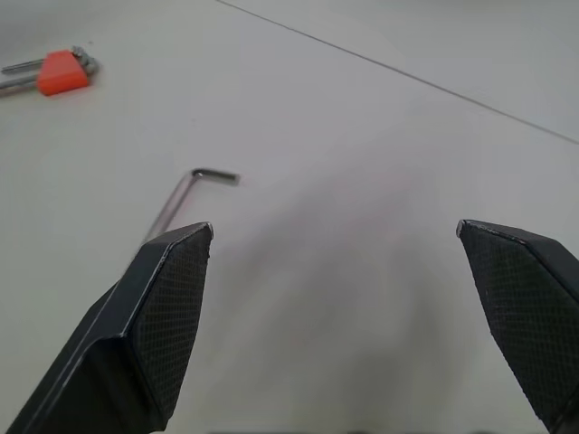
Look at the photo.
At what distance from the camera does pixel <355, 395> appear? 109 mm
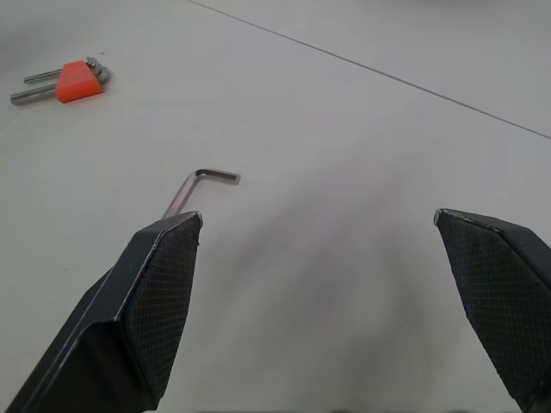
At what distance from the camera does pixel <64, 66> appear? 255 mm
